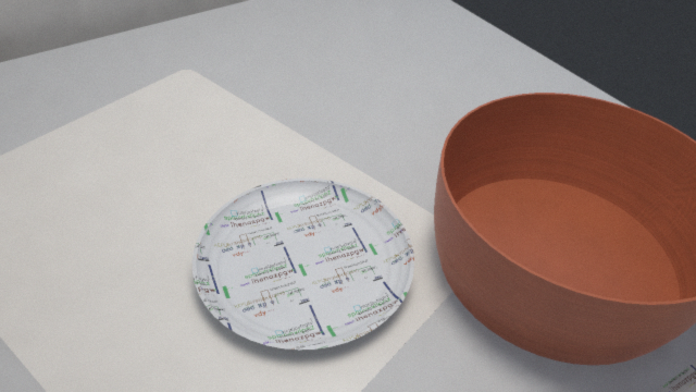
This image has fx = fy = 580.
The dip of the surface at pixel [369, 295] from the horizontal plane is 0°.
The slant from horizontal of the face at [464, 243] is 89°.
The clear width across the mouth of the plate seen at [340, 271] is 7 inches.
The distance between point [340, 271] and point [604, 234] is 10 inches.
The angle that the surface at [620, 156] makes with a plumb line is 6°.
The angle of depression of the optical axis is 44°.
